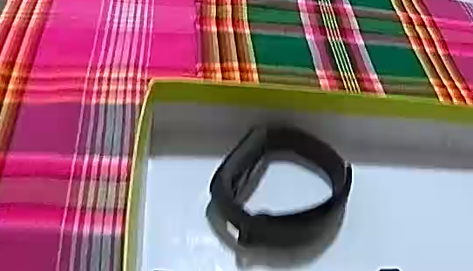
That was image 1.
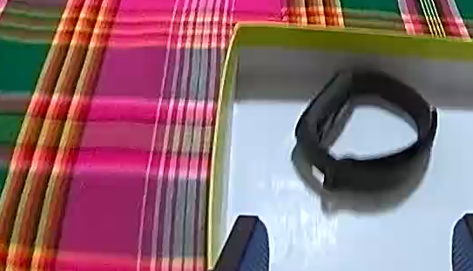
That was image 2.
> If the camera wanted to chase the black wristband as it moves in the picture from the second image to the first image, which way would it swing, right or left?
left
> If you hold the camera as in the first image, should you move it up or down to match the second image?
down
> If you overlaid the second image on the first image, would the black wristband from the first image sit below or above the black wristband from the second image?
below
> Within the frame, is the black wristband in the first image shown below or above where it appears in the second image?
below
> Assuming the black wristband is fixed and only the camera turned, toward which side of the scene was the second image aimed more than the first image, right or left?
left
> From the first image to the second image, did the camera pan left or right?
left
